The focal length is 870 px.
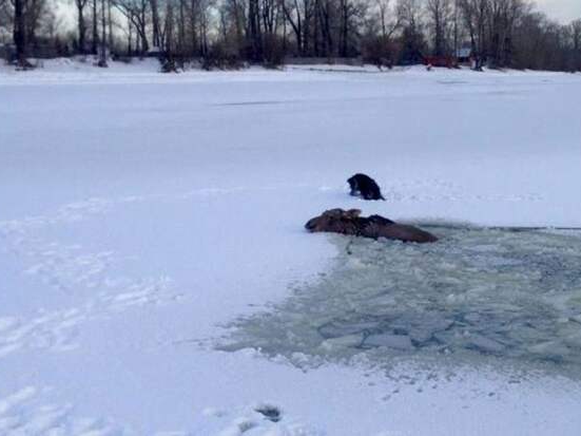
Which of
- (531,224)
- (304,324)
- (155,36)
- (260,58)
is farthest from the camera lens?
(155,36)

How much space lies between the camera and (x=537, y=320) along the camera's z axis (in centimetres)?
600

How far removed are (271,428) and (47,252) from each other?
4347 millimetres

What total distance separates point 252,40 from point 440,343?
4732 centimetres

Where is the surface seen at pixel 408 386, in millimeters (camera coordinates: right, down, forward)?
(658, 941, 4862)

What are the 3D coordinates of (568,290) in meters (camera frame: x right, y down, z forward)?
(2.13, 0.56, 6.69)

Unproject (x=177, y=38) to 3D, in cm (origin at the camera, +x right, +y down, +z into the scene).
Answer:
(-643, -1021, 4954)

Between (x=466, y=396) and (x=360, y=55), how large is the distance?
189ft

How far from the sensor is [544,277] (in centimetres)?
712

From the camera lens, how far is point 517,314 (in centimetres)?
614

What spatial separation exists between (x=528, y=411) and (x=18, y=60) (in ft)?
113

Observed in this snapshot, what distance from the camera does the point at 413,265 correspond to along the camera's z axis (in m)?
7.56

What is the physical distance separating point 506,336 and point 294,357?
1434 mm

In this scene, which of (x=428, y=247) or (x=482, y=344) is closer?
(x=482, y=344)

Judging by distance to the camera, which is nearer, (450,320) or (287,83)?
(450,320)

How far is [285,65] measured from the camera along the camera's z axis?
47249mm

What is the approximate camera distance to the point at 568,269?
734cm

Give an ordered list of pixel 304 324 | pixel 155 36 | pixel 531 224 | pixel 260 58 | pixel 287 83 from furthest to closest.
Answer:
pixel 155 36 > pixel 260 58 > pixel 287 83 > pixel 531 224 > pixel 304 324

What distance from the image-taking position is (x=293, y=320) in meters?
6.07

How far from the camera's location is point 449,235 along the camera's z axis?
8.86m

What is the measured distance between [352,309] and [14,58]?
111 feet

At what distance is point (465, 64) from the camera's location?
7063cm

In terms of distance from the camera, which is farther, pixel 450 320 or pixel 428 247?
pixel 428 247
